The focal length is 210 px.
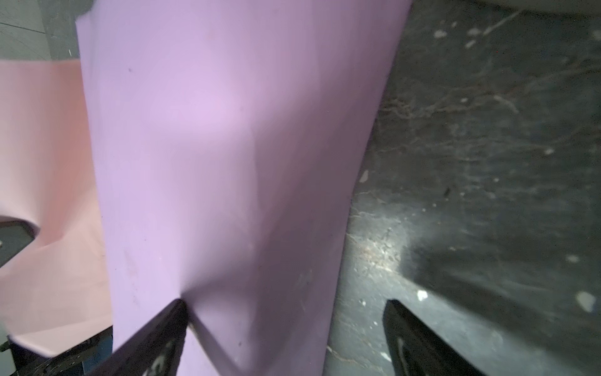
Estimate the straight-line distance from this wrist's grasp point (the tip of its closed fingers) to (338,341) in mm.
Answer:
75

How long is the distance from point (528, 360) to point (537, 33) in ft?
0.38

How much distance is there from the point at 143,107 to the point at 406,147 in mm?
107

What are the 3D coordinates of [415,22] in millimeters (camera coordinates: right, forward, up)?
(51, 84, 62)

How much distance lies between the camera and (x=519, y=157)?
2.98 inches

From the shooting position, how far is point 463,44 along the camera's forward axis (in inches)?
3.06

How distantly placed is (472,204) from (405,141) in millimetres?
36

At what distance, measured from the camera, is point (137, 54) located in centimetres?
7.0

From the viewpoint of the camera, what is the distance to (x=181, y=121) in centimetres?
6.2

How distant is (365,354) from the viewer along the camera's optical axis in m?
0.13

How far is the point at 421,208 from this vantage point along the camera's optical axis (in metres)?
0.10

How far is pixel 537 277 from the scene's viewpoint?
0.261 ft

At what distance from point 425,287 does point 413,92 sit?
86 mm

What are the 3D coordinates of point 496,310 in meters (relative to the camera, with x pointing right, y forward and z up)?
(0.088, 0.089, -0.048)

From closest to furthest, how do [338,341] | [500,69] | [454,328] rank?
[500,69], [454,328], [338,341]

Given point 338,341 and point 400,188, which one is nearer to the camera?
point 400,188

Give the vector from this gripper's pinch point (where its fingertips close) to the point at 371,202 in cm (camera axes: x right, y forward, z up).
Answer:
(4.4, 1.5, 4.3)

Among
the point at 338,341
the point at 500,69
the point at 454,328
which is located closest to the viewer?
the point at 500,69

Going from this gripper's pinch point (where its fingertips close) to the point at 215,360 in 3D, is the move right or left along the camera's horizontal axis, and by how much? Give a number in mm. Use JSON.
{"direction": "left", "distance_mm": 29}

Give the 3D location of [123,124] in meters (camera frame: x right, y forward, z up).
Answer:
(-0.068, 0.086, 0.024)

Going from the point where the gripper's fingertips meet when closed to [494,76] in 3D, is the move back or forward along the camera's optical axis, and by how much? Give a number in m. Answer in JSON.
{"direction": "back", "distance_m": 0.019}

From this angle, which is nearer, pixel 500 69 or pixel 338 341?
pixel 500 69

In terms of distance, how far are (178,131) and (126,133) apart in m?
0.04

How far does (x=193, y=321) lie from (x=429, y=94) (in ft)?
0.44

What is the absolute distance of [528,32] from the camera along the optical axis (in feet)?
0.23

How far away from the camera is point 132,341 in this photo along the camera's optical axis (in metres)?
0.07

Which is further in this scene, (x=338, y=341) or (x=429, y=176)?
(x=338, y=341)
